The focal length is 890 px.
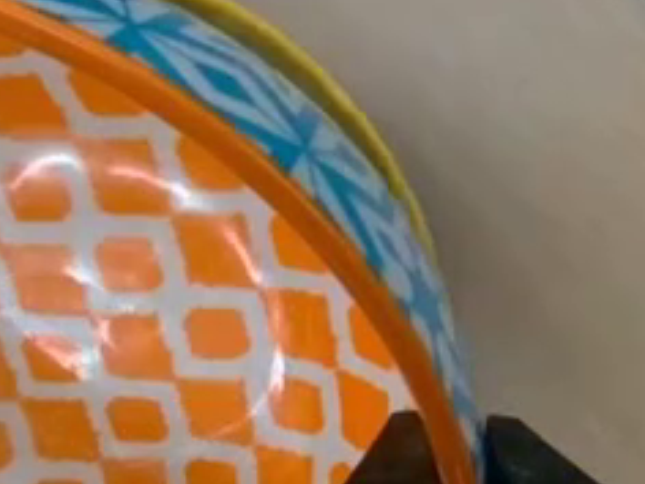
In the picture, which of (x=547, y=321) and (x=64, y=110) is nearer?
(x=64, y=110)

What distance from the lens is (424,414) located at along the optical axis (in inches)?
3.19

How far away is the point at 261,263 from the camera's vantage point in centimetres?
12.7

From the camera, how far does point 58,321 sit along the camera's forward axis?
0.449ft

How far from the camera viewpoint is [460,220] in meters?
0.176

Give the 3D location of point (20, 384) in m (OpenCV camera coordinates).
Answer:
(-0.047, 0.022, 0.138)

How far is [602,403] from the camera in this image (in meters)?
0.172

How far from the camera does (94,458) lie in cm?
13.8

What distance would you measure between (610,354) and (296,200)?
115 millimetres

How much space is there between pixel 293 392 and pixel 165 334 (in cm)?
2.2

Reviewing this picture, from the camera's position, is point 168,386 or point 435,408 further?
point 168,386

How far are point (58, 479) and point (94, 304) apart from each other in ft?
0.093

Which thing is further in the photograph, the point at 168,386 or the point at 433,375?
the point at 168,386

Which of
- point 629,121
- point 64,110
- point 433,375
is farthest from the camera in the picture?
point 629,121

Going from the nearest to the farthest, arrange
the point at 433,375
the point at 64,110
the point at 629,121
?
the point at 433,375, the point at 64,110, the point at 629,121

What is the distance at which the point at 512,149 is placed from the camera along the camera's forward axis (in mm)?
173

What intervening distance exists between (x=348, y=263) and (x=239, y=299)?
56 millimetres

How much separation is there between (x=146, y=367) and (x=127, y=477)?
0.69 inches

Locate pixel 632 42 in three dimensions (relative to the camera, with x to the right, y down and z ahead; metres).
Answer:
(0.059, -0.038, 0.167)

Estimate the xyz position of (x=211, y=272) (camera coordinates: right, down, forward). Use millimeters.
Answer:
(-16, 5, 130)

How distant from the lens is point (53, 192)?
0.130 m

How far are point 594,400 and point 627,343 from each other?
1.3cm

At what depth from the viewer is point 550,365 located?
17.4cm
